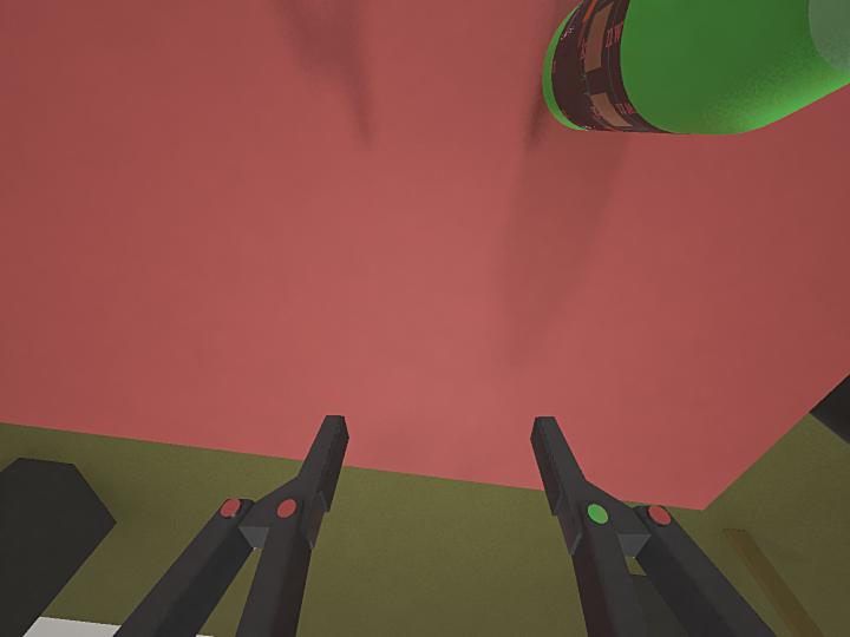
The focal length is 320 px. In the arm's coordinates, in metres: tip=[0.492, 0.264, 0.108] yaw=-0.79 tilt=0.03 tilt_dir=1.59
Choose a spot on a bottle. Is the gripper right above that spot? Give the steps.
Bottle: pixel (694, 63)
Where the gripper would land: (441, 296)
Error right in the picture ~ 0.052 m
Error up in the picture ~ 0.102 m
Picture right, in the arm's axes = (cos(yaw), sin(yaw)) = (cos(-0.79), sin(-0.79)) = (0.704, -0.710)
Picture up, in the arm's axes = (-sin(yaw), cos(yaw)) = (0.710, 0.704)
Move = error right * picture right + error up * picture up = 0.052 * (0.704, -0.710) + 0.102 * (0.710, 0.704) = (0.109, 0.035) m
Target = tip + move = (0.492, 0.264) + (0.109, 0.035) = (0.601, 0.299) m
Length of the move = sqrt(0.109**2 + 0.035**2) = 0.114 m
Lined up (within 0.02 m)? 0.114 >= 0.02, so no
